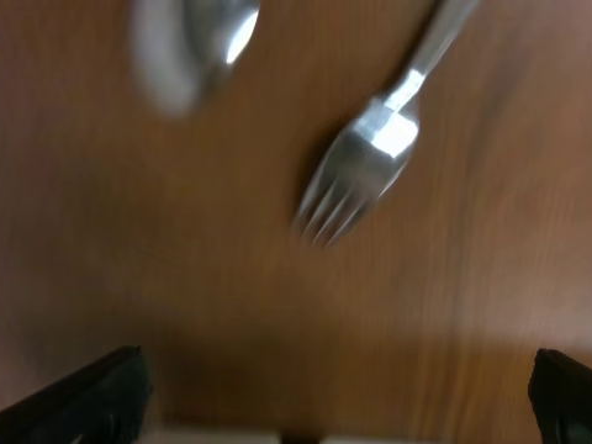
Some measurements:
Per the end effector's camera, does it need to go up or down to point at the fork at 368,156?
Up.

Per the end effector's camera, does it need to go up or down to point at the metal spoon at 189,32?
Up.

Sideways, where's the metal spoon at 189,32 compared to the fingertips (centimeters)?
5.4 centimeters left.

